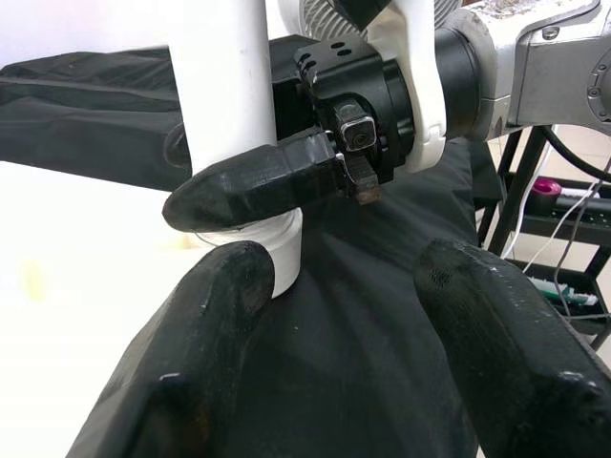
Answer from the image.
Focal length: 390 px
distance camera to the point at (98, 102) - 0.395 m
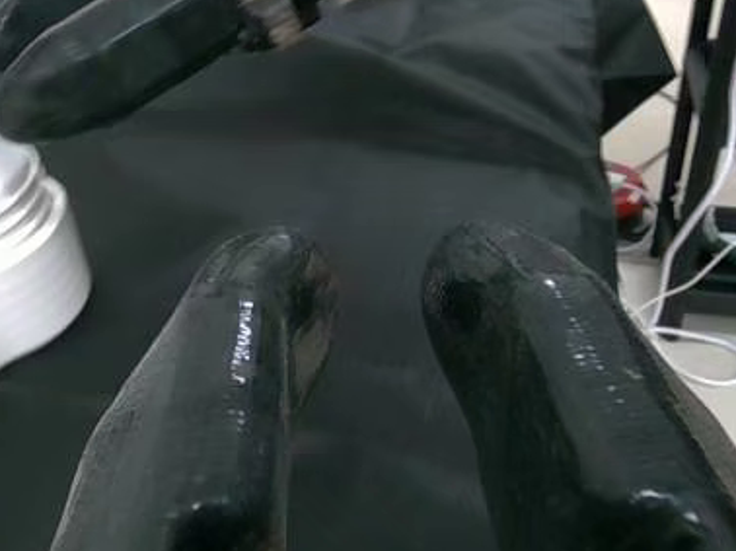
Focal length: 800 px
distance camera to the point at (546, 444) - 0.068 m
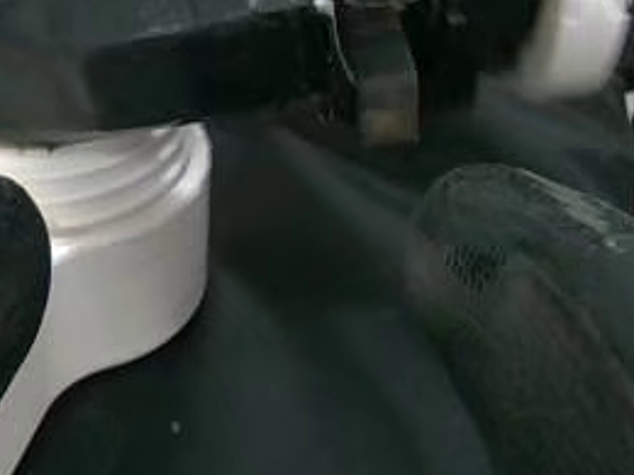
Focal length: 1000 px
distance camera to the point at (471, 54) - 0.147 m
